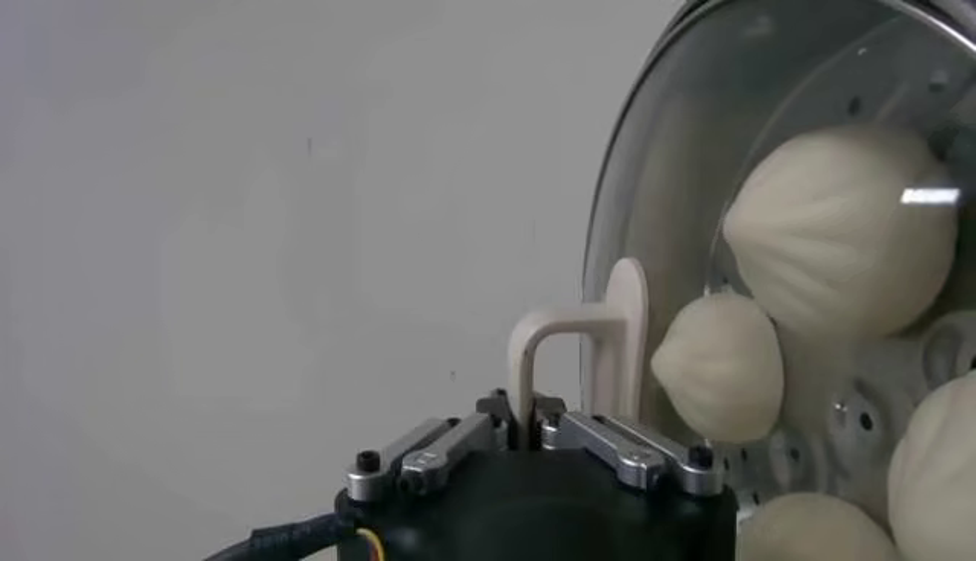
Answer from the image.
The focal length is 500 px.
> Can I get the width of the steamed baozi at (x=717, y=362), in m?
Roughly 0.059 m.
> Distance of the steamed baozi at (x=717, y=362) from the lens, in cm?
Roughly 24.3 cm.
